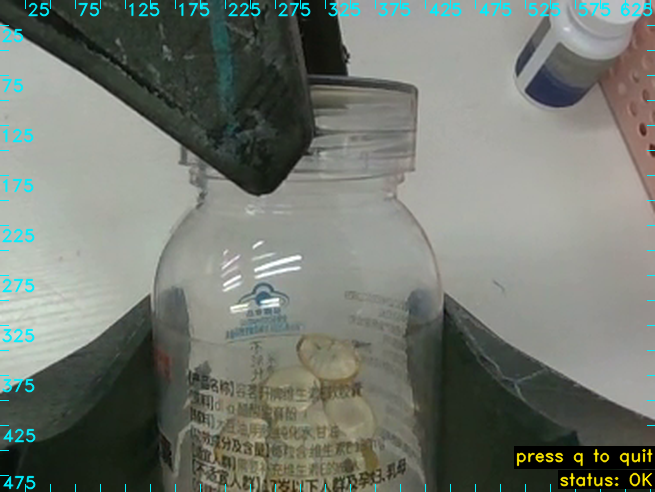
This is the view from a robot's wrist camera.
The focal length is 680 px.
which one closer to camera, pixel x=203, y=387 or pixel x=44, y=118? pixel x=203, y=387
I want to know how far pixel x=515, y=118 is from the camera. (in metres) 0.44 m
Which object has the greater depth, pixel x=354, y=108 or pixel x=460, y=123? pixel x=460, y=123
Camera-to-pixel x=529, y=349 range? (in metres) 0.39 m
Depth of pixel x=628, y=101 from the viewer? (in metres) 0.43 m
